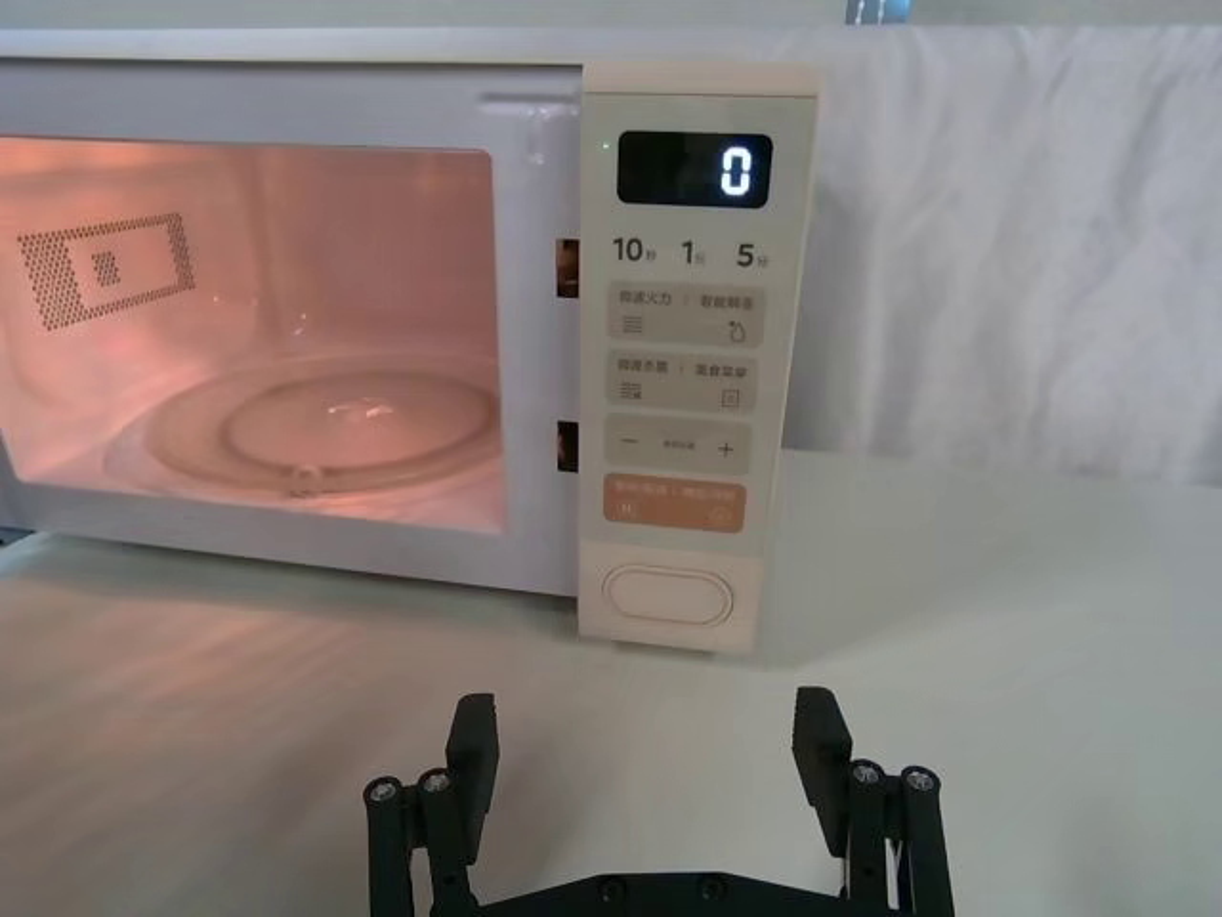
### What is the longest measurement of the button?
A) 214 mm
B) 29 mm
C) 110 mm
D) 57 mm
D) 57 mm

### Depth to the button, please.
A) 333 mm
B) 723 mm
A) 333 mm

